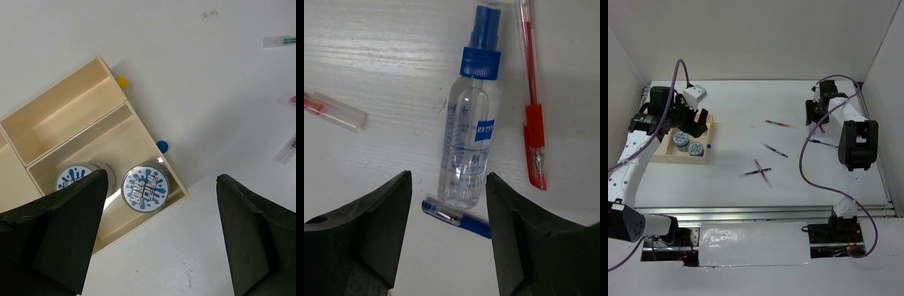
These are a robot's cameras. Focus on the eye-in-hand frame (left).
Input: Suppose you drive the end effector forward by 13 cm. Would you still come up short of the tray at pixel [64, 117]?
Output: yep
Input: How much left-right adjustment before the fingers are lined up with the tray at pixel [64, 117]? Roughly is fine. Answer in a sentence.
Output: Compared with the fingertips, the tray at pixel [64, 117] sits off to the side by 7 in to the left.
